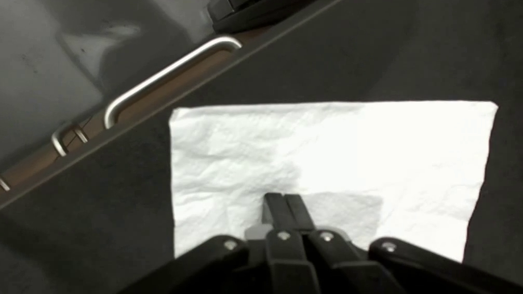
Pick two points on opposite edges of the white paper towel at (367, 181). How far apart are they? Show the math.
Actual span ≈ 14.8 cm
Endpoints: (171, 181), (483, 181)
Span in pixels = 483 - 171 = 312 px
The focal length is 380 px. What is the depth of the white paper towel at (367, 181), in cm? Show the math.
Distance from the camera = focal length × actual span / span in pixels = 380 × 14.8 / 312 = 18.0 cm
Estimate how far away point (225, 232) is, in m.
0.169
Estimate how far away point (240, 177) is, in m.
0.162
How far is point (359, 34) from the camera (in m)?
0.156
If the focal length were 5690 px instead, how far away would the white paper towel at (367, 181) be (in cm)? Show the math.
Distance from the camera = focal length × actual span / span in pixels = 5690 × 14.8 / 312 = 269.9 cm
